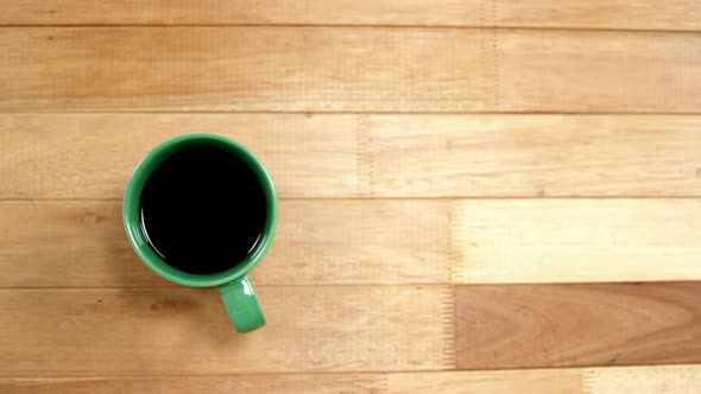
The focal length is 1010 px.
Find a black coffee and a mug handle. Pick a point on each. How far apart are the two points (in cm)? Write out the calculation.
Black coffee: pixel (202, 210), depth ≈ 58.8 cm
Mug handle: pixel (242, 304), depth ≈ 56.2 cm
Gap across the image ≈ 5.8 cm
Depth gap = 58.8 − 56.2 = 2.6 cm
Total distance = √(gap across the image² + depth gap²) = √(5.8² + 2.6²) = 6.4 cm
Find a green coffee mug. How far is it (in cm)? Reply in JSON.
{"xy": [239, 269], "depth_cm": 56.2}
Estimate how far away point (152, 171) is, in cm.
58.0
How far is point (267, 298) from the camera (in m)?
0.62
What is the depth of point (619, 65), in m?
0.64
